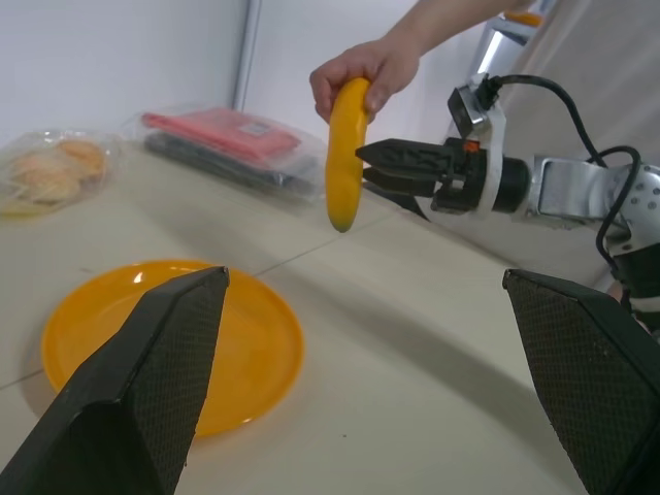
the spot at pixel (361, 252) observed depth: 22 inches.
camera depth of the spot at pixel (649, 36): 19 inches.
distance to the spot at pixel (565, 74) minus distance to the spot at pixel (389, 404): 8 inches.
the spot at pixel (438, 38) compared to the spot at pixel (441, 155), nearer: The spot at pixel (441, 155).
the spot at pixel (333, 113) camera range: 15 inches.
